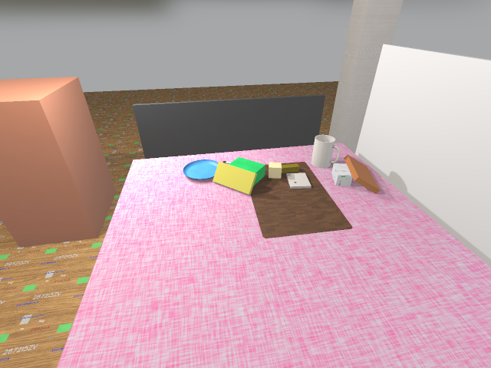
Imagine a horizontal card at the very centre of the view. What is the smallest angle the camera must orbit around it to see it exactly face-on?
57 deg.
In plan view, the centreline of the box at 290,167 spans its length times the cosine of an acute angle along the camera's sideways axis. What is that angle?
11 deg.
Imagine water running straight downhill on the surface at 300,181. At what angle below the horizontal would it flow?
0 deg.
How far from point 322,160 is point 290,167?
140 mm.
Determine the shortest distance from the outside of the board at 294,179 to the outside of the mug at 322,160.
88 mm.
